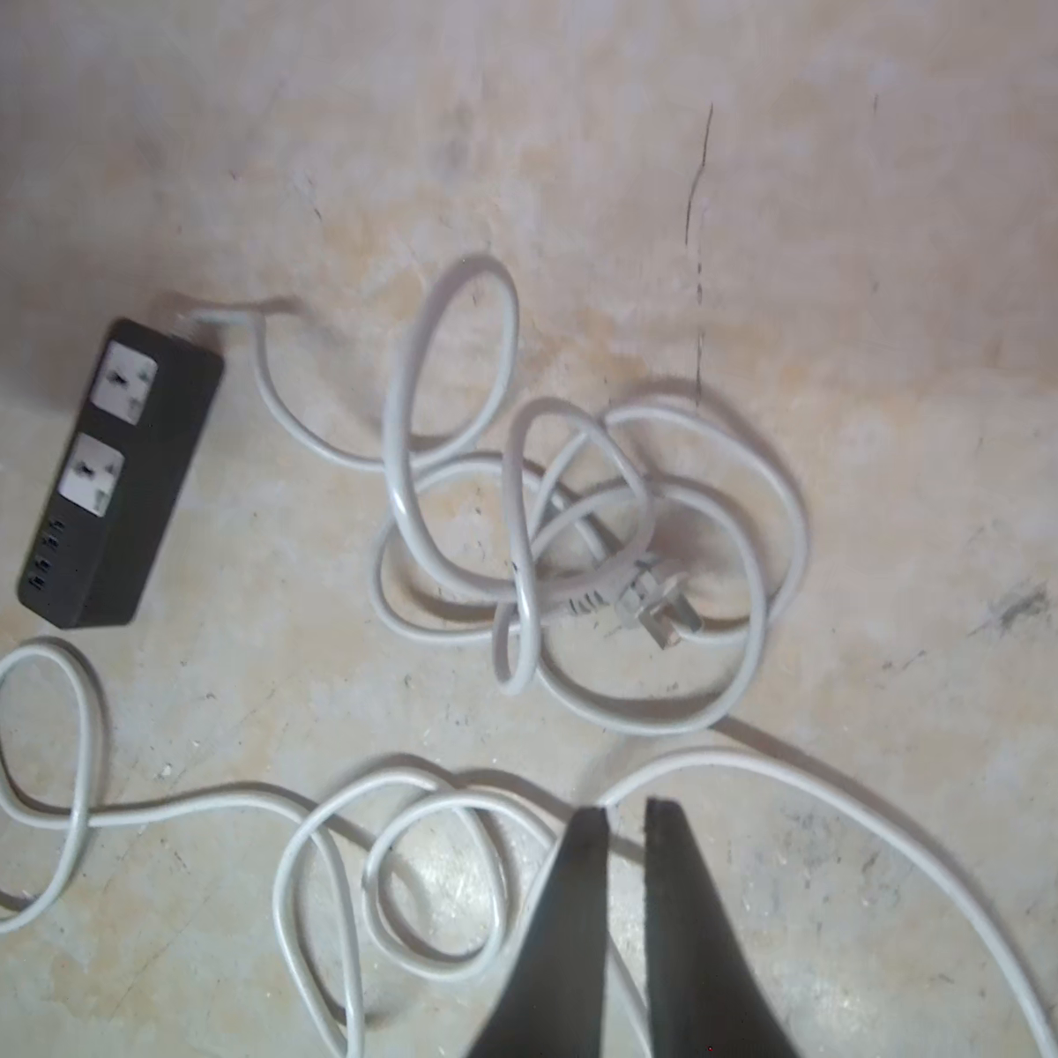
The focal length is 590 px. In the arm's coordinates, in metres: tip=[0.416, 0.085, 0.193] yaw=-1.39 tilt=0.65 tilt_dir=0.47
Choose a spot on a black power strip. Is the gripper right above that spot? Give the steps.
Black power strip: at (129, 453)
Going straight down, the gripper lands at: (707, 708)
Gap right in the image: about -0.306 m
Gap up in the image: about 0.117 m
Image right, in the arm's axes = (cos(yaw), sin(yaw)) = (cos(-1.39), sin(-1.39)) = (0.180, -0.984)
Image up, in the arm's axes = (-sin(yaw), cos(yaw)) = (0.984, 0.180)
Move = gap right * image right + gap up * image up = -0.306 * (0.180, -0.984) + 0.117 * (0.984, 0.180) = (0.060, 0.322) m
Target = tip + move = (0.416, 0.085) + (0.060, 0.322) = (0.476, 0.407) m
Length of the move = sqrt(0.060^2 + 0.322^2) = 0.328 m
Lined up (within 0.02 m)? 0.328 >= 0.02, so no
